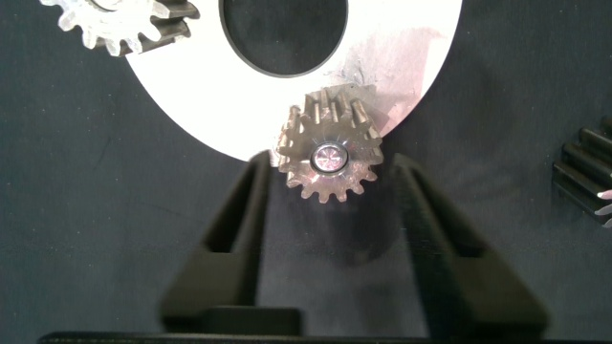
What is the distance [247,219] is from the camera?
9.0cm

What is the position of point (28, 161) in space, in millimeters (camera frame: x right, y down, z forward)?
(-146, -5, 162)

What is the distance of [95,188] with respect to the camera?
0.169 metres

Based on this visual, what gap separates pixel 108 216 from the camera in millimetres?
178

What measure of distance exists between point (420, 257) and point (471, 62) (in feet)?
0.304

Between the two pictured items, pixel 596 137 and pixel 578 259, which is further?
pixel 578 259

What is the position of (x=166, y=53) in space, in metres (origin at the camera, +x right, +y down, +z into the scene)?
(-0.058, -0.050, 0.130)

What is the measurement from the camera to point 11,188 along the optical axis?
17.0 centimetres

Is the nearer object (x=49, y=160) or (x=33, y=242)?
(x=49, y=160)

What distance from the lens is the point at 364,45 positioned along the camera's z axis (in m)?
0.129

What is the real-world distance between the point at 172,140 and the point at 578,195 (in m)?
0.200

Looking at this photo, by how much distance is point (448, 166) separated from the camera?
0.162 m

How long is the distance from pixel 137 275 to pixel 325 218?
130 mm

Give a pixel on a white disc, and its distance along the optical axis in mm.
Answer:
[191,105], 141 mm

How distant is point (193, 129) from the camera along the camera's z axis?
0.480ft

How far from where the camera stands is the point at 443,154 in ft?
0.520

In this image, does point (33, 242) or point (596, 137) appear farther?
point (33, 242)

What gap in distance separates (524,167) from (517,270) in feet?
0.262

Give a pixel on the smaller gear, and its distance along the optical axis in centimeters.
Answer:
(329, 157), 11.1 centimeters
